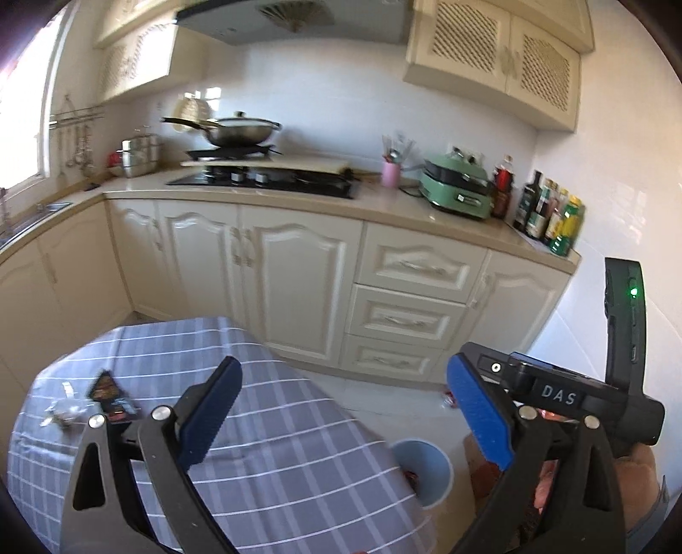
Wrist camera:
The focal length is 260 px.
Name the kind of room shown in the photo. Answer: It is a kitchen with cream-coloured cabinets and a long countertop.
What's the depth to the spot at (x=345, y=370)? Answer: It's roughly 1.114 metres from the lens.
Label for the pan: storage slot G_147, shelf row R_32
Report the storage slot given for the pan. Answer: The storage slot for the pan is G_147.
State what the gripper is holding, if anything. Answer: The gripper's jaws are open and it isn't holding anything.
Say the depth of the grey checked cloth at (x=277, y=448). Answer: Looks like 0.233 metres.
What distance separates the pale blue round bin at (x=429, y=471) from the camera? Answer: 0.671 metres from the camera.
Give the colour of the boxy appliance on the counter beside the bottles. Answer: The appliance is green.
